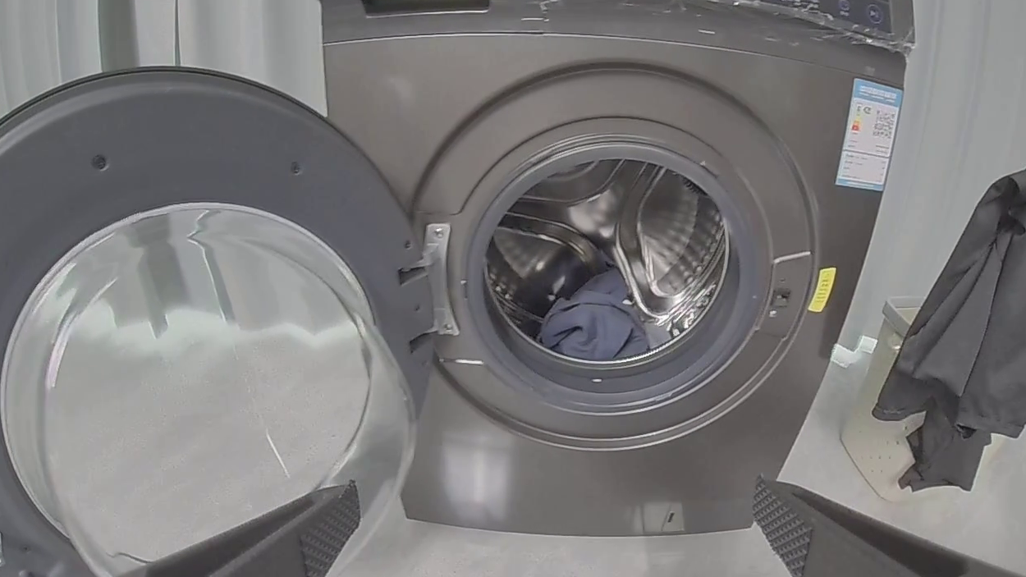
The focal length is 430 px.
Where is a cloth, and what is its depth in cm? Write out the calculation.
Position in the image: (593, 325)
Opposite edges: (574, 292), (602, 360)
Span in the image = √((602 - 574)² + (360 - 292)²) = 74 px
Actual span ≈ 10.4 cm
Depth = focal length · actual span / span in the image = 430 · 10.4 / 74 = 60.4 cm
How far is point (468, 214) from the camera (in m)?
0.420
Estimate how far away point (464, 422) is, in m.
0.529
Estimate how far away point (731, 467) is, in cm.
55.3
